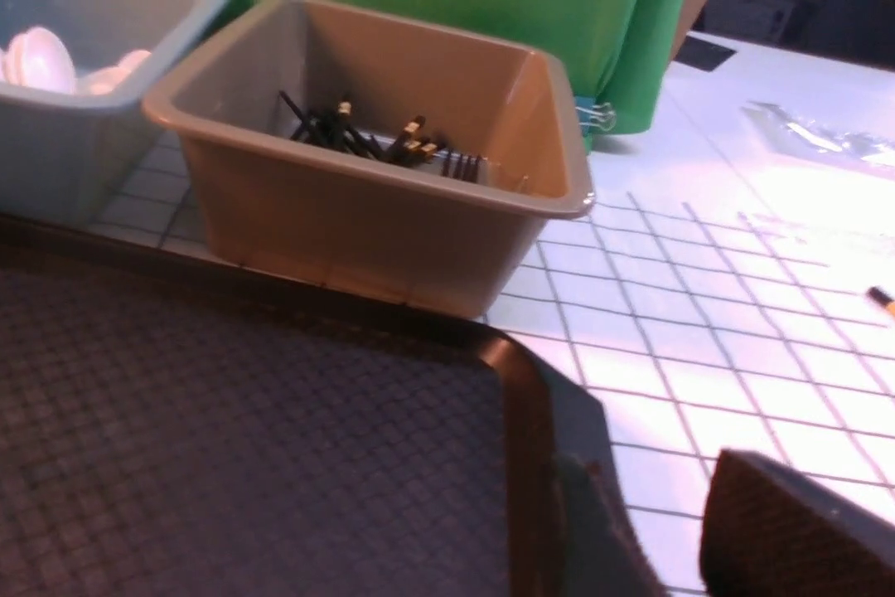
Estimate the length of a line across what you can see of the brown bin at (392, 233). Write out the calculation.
Physical size ≈ 22.0 cm
Edges: (144, 104), (591, 202)
Apparent size = sqrt((591 - 144)^2 + (202 - 104)^2) = 458 px
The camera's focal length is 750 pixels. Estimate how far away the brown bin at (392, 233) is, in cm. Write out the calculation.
Distance = focal length * physical size / apparent size = 750 * 22.0 / 458 = 36.0 cm
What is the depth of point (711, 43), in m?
1.21
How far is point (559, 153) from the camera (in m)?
0.42
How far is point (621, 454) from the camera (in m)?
0.35
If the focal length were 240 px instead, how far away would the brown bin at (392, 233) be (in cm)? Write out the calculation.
Distance = focal length * physical size / apparent size = 240 * 22.0 / 458 = 11.5 cm
